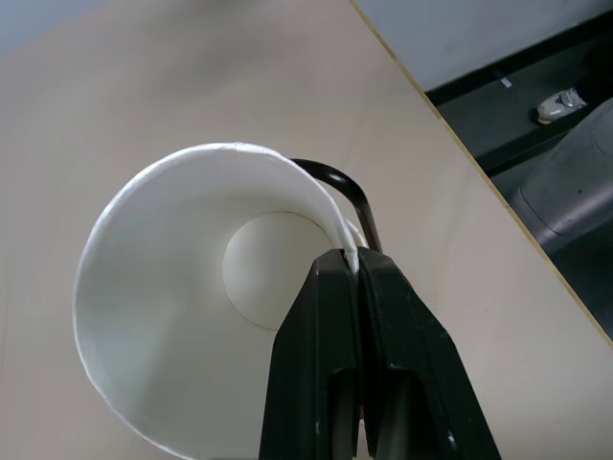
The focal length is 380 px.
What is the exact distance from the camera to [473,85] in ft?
3.48

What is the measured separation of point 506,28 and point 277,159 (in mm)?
1106

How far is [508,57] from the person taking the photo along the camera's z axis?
1015 millimetres

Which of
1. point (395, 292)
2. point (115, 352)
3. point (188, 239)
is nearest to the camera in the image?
point (395, 292)

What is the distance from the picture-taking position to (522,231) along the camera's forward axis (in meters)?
0.24

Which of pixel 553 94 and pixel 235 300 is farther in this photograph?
pixel 553 94

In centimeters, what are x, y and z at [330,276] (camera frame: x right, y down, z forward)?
(0.5, 0.9, 7.5)

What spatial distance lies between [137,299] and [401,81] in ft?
0.92

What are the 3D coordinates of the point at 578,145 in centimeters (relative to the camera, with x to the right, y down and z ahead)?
(27.6, -8.8, 37.6)

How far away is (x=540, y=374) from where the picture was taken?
0.21 meters

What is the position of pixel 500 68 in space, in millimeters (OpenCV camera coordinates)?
(540, -456, 1037)

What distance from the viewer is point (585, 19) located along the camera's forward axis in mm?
986

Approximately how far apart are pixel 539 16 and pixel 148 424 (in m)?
1.20

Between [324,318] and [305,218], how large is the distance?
0.286 ft

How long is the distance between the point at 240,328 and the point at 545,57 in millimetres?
1245

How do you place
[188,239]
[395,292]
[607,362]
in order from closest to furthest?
[395,292] < [188,239] < [607,362]

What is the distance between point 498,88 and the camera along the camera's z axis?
1053 millimetres

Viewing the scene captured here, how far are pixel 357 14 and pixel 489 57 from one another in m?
0.82

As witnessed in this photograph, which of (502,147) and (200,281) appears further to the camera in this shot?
(502,147)

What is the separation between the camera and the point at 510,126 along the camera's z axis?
3.283ft

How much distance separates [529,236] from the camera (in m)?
0.24

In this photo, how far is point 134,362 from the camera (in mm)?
103

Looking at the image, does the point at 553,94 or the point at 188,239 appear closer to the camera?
the point at 188,239
